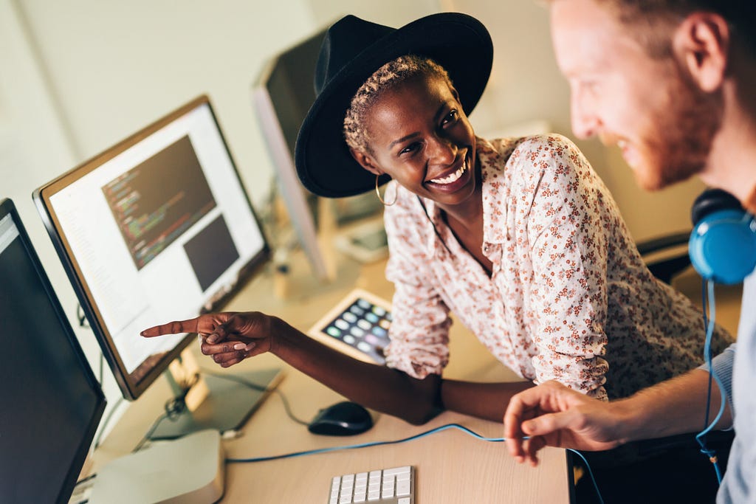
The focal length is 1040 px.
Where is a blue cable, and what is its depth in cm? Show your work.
Location: (718, 381)
Edge pixels: (709, 280), (718, 482)
Size in pixels = sqrt((718 - 709)**2 + (482 - 280)**2) = 202 px
Physical size ~ 24.6 cm
Distance = focal length * physical size / size in pixels = 1040 * 24.6 / 202 = 126.7 cm
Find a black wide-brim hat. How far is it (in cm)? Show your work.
Location: (358, 64)
Edge pixels: (294, 159), (466, 14)
Size in pixels = sqrt((466 - 294)**2 + (159 - 14)**2) = 225 px
Physical size ~ 30.1 cm
Distance = focal length * physical size / size in pixels = 1040 * 30.1 / 225 = 139.1 cm
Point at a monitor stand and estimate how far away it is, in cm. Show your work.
Location: (214, 398)
Edge pixels: (149, 433), (282, 377)
Size in pixels = sqrt((282 - 149)**2 + (433 - 377)**2) = 144 px
Physical size ~ 23.0 cm
Distance = focal length * physical size / size in pixels = 1040 * 23.0 / 144 = 166.1 cm
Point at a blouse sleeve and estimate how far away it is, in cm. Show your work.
Location: (567, 264)
Edge pixels: (556, 135), (578, 389)
Size in pixels = sqrt((578 - 556)**2 + (389 - 135)**2) = 255 px
Physical size ~ 32.7 cm
Distance = focal length * physical size / size in pixels = 1040 * 32.7 / 255 = 133.4 cm
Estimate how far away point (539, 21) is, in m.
2.09
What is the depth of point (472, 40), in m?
1.41
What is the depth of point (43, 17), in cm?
220.0
